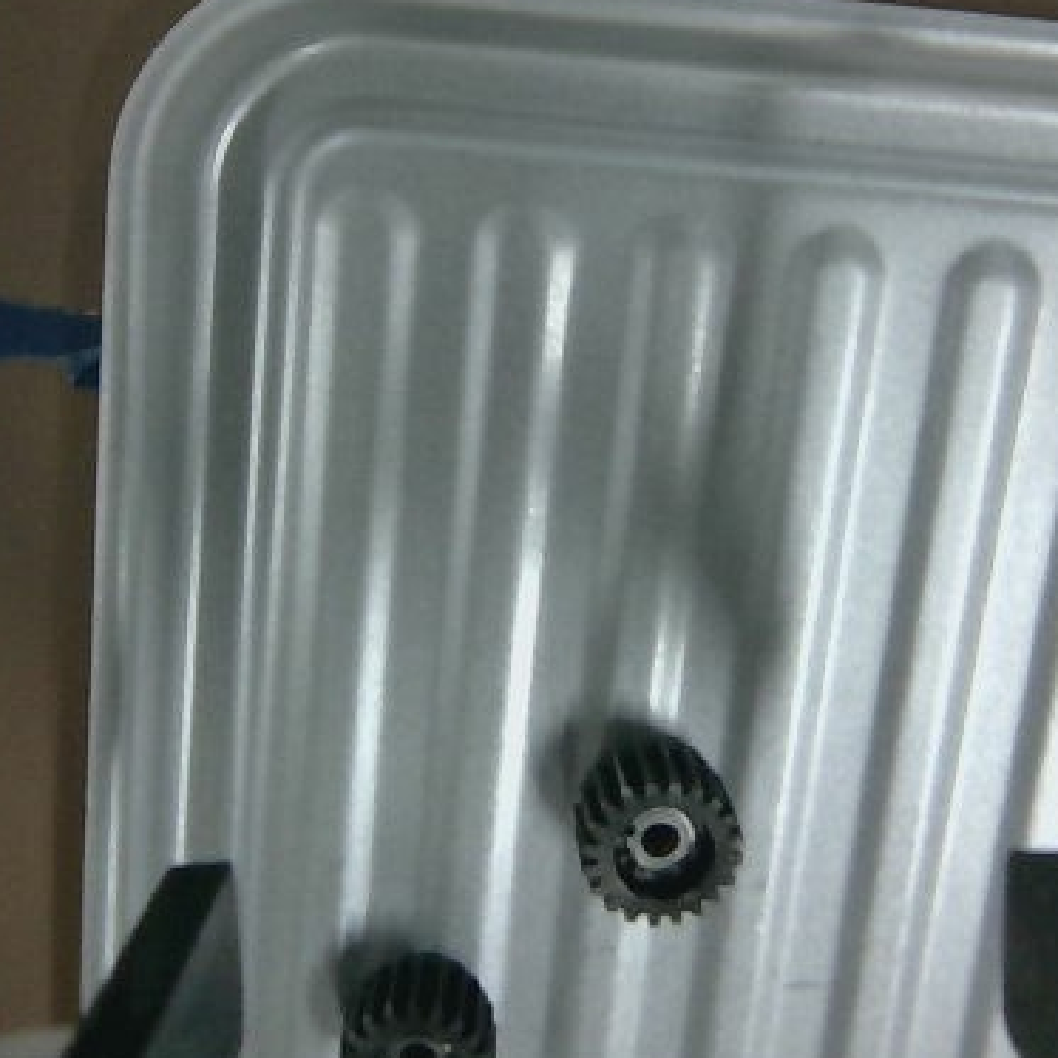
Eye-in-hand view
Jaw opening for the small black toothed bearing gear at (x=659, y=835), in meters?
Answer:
0.021 meters
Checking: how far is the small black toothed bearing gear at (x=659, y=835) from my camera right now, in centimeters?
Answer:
17.5 centimeters
